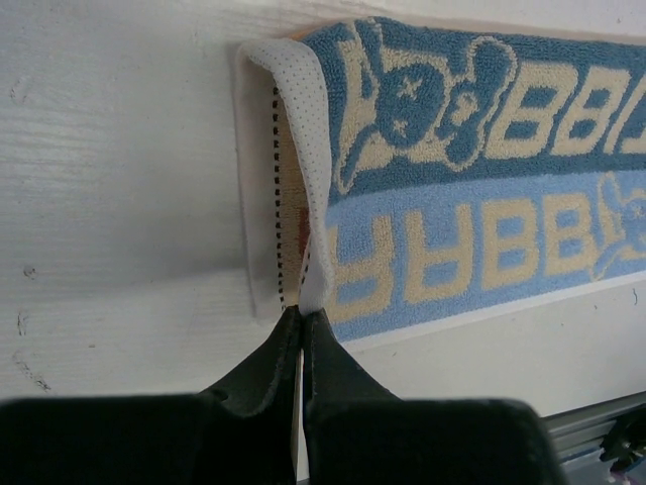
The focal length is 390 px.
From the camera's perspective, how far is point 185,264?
0.158 meters

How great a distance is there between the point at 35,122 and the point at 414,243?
5.72 inches

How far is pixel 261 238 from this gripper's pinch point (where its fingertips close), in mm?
38

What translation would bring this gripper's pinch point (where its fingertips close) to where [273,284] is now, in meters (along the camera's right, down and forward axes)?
(-0.017, -0.007, 0.030)

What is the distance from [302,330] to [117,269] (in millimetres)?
81

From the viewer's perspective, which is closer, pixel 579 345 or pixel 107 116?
pixel 107 116

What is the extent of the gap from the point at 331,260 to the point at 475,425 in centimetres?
13.2

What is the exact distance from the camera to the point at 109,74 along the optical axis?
0.119 metres

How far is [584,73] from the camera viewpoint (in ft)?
0.575

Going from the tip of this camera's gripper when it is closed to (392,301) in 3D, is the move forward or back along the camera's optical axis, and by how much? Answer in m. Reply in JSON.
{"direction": "forward", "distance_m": 0.038}

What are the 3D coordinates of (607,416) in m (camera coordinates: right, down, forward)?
(0.295, 0.182, 0.414)

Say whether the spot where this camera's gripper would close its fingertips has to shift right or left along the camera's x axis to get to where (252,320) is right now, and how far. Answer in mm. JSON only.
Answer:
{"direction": "left", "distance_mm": 28}

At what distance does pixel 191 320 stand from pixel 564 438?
412 mm

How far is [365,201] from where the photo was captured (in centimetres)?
16.1

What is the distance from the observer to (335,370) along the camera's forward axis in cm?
8.6

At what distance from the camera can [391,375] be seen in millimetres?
244

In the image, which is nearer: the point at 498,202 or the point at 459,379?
the point at 498,202

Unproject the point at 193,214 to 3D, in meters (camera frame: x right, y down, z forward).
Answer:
(-0.052, -0.012, 0.150)

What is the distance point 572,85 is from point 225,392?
0.192m

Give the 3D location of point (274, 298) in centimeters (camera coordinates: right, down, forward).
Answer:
(-2.6, 2.4, 18.3)

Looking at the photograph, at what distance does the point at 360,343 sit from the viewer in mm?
202

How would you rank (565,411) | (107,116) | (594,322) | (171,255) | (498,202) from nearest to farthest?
(107,116) < (171,255) < (498,202) < (594,322) < (565,411)

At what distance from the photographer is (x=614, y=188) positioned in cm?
21.7

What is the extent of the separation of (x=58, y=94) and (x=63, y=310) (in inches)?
3.15

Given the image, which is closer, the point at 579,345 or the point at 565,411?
the point at 579,345

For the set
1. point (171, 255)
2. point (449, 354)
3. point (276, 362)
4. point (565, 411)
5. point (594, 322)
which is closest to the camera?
point (276, 362)

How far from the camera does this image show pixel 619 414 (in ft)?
1.388
